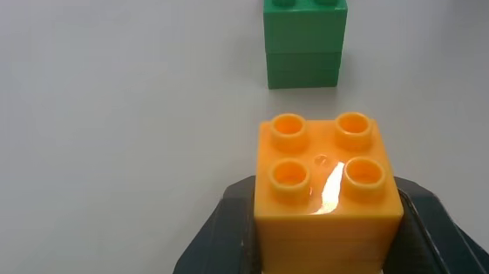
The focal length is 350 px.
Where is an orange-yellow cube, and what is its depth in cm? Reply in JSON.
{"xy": [324, 199], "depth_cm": 7.3}
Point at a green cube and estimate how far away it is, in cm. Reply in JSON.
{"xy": [304, 28], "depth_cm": 13.5}
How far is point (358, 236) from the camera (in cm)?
7.5
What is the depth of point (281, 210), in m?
0.072
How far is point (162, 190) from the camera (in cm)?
12.2
